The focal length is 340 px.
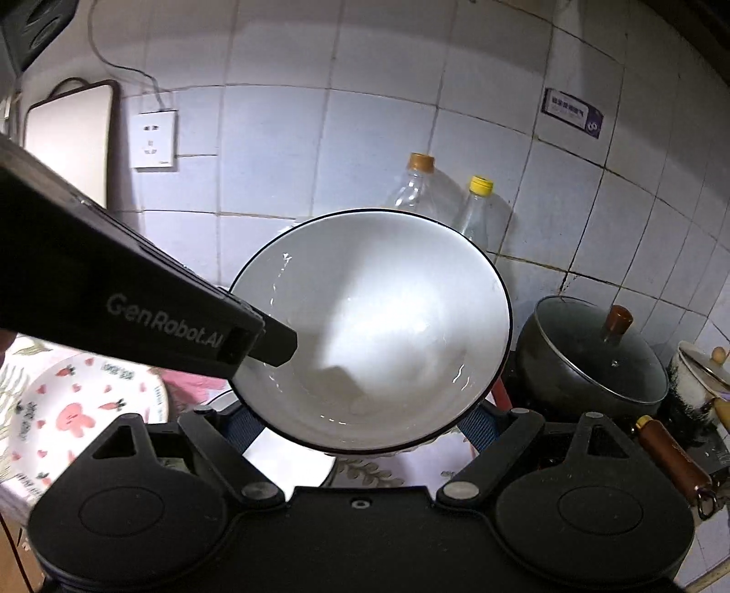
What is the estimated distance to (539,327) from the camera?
410mm

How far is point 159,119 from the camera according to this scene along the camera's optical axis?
0.385 metres

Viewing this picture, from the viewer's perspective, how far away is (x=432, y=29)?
1.075ft

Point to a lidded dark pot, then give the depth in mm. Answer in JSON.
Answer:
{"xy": [593, 361], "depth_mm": 346}

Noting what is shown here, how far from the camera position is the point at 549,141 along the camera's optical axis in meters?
0.407

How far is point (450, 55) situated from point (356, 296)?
1.344 ft

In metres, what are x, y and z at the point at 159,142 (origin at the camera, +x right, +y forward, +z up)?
(-0.306, 0.406, 0.268)

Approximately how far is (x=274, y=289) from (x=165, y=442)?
0.305 ft

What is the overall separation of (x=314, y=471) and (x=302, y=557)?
0.948ft

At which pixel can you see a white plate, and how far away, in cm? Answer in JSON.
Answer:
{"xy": [291, 465], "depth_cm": 30.7}

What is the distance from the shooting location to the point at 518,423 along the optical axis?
0.267 ft

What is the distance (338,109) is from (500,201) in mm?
275

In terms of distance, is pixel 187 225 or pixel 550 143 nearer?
pixel 550 143

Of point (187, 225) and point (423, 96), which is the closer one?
point (423, 96)

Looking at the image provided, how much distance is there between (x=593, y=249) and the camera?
19.76 inches

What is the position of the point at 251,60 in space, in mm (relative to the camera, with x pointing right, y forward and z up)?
(-149, 353, 354)

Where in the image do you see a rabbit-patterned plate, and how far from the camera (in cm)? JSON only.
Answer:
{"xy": [82, 410], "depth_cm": 26.4}

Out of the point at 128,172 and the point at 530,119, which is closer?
the point at 530,119

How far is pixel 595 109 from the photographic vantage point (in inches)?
14.28

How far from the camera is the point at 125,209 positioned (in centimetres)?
47.0
